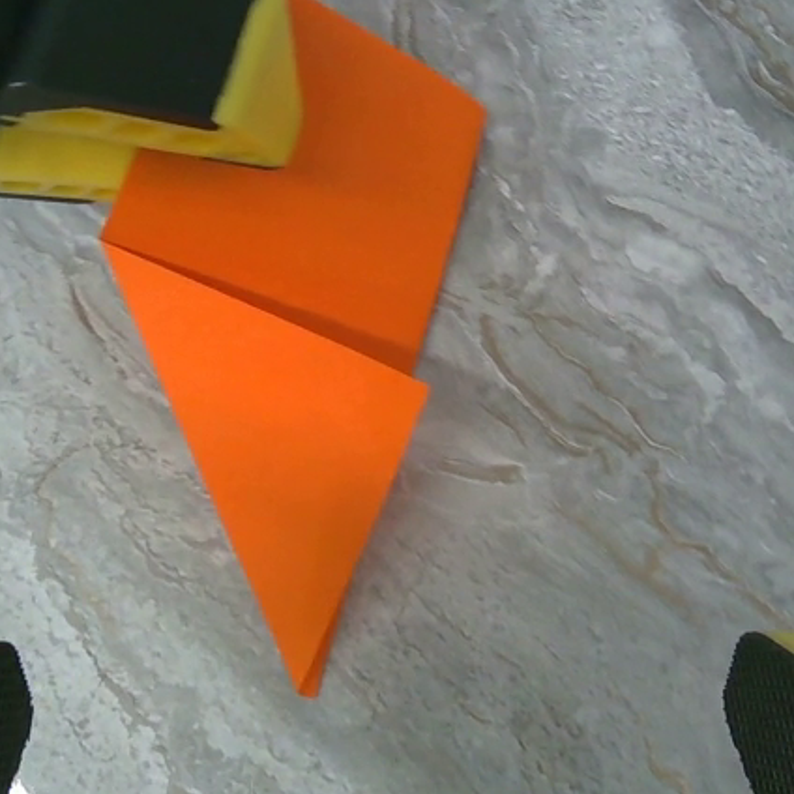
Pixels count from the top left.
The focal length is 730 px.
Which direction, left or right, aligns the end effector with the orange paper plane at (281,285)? left
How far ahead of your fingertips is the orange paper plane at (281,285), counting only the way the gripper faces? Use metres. 0.130
